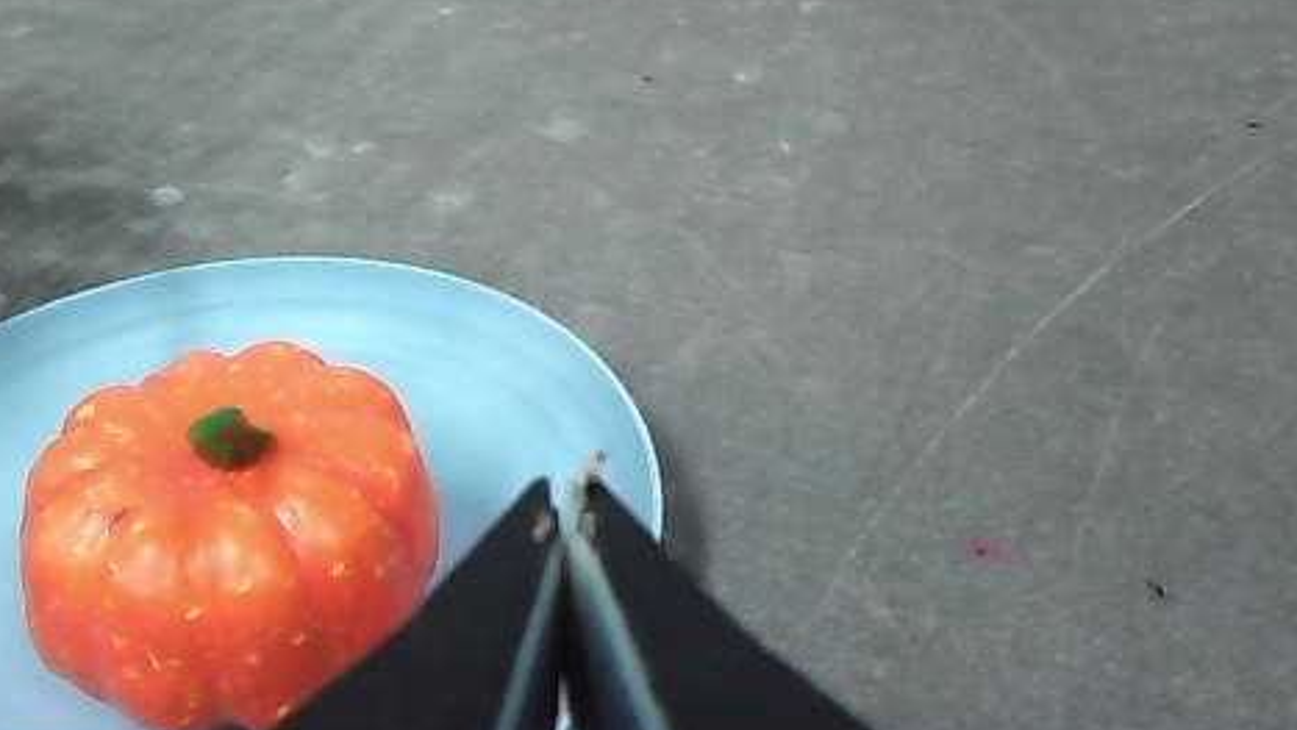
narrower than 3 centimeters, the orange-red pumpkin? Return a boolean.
False
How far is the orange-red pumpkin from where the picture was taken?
The distance between the lens and the orange-red pumpkin is 22.4 centimeters.
